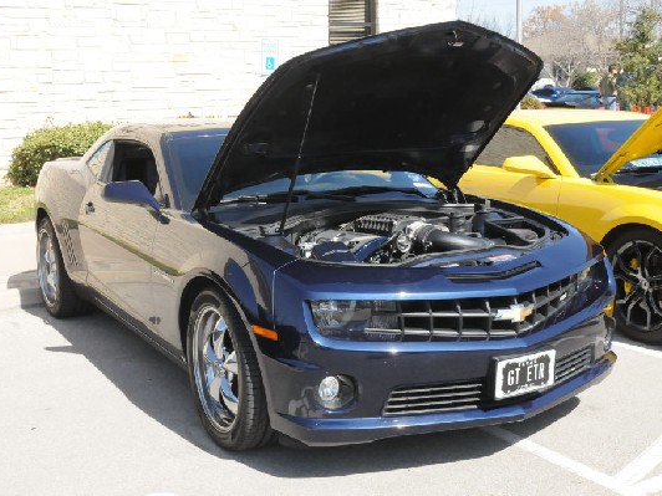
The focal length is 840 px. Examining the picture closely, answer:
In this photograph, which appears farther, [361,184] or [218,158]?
[361,184]

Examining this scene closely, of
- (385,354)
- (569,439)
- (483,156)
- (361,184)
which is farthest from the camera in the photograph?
(483,156)

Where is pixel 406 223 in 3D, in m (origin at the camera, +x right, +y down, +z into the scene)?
(0.39, -0.13, 4.34)

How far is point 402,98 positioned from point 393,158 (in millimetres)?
511

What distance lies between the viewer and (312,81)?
3.90 meters

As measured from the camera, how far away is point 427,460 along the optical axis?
366 cm

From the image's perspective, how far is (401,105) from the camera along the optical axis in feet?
15.0

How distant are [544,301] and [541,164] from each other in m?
2.65

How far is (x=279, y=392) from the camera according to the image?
133 inches

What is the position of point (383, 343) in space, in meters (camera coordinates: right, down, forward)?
(0.21, 0.38, 3.31)

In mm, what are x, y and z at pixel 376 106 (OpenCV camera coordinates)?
(241, -753, 4475)

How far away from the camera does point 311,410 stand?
335 centimetres

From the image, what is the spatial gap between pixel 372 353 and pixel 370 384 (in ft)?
0.43

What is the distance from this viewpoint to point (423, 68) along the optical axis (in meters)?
4.32

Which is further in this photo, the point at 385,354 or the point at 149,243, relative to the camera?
the point at 149,243

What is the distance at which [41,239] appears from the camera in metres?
6.40

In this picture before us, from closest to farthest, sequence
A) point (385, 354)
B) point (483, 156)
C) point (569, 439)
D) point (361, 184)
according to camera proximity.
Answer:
point (385, 354) < point (569, 439) < point (361, 184) < point (483, 156)

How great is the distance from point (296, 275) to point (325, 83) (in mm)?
1078

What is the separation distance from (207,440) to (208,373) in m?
0.32

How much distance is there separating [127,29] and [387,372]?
37.2 ft

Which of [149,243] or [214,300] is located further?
[149,243]

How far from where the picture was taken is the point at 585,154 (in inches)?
248

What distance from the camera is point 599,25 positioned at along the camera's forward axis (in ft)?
219
